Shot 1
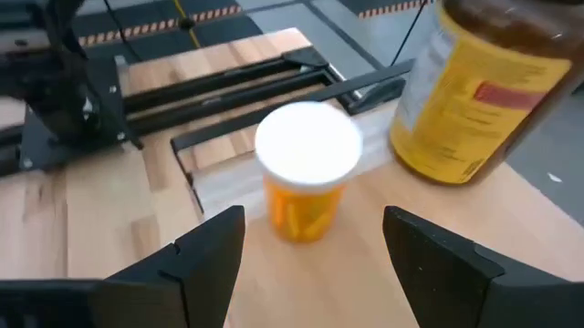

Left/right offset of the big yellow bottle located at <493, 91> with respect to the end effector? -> right by 79 millimetres
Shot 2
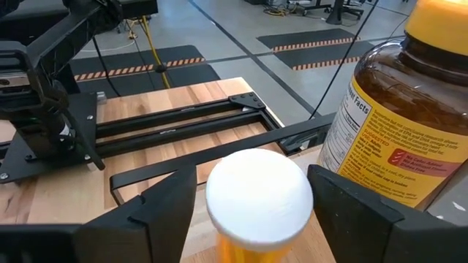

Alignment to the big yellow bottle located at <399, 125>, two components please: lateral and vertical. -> right by 64 millimetres; up by 22 millimetres
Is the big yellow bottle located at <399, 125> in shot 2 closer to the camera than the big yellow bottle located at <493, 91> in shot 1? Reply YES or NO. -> YES
